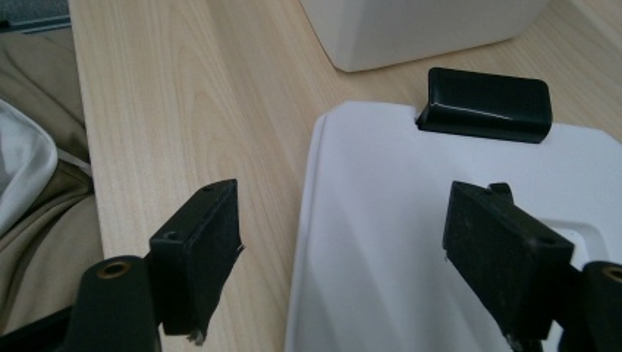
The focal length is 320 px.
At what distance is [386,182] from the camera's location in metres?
0.162

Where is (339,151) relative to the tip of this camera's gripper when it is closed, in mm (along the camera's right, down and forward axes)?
(6, -19, 56)

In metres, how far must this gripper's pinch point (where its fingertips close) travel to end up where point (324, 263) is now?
0.046

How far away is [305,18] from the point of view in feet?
0.813

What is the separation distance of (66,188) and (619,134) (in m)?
0.437

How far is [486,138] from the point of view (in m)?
0.176

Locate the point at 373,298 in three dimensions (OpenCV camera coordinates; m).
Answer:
(0.027, 0.054, 0.139)

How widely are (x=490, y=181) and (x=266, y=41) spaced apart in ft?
0.580

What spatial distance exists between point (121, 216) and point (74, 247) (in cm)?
11.1

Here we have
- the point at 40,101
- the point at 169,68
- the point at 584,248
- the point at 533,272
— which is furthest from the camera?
the point at 40,101

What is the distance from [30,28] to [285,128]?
1.260m

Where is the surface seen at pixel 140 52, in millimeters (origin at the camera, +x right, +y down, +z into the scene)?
(-120, -87, 224)

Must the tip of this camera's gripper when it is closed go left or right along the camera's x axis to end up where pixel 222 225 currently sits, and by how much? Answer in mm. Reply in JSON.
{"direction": "left", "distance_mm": 33}

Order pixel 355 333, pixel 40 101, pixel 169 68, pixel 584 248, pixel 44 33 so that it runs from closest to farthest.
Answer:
pixel 355 333 → pixel 584 248 → pixel 169 68 → pixel 40 101 → pixel 44 33

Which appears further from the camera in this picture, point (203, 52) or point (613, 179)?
point (203, 52)

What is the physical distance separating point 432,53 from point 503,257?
0.615ft

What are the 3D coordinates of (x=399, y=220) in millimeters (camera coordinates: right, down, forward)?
(43, 22, 154)

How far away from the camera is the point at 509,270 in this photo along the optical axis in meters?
0.076

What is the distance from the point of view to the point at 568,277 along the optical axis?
0.226 ft

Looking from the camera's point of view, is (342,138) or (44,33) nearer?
(342,138)

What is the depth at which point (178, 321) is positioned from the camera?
0.239ft

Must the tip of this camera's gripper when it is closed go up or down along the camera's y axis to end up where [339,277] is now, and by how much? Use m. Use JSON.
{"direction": "down", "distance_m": 0.039}

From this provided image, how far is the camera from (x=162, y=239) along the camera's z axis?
0.069m

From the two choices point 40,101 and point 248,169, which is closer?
point 248,169

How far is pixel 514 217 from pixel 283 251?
0.117 metres

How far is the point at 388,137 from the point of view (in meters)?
0.174

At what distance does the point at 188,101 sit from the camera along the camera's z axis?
20.9 centimetres
